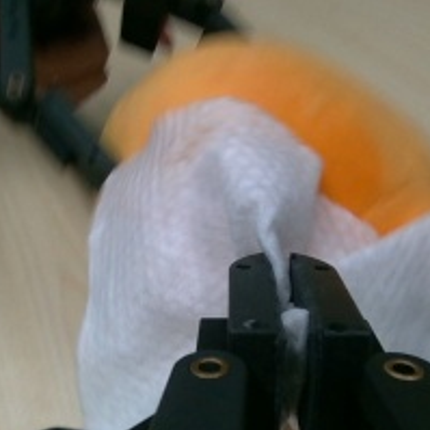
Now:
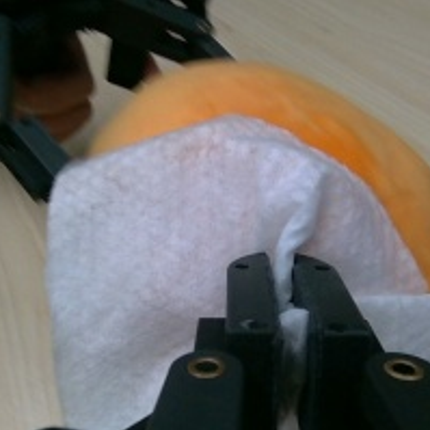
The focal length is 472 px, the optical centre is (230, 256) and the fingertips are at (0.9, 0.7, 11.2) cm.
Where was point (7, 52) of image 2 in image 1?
[26, 23]
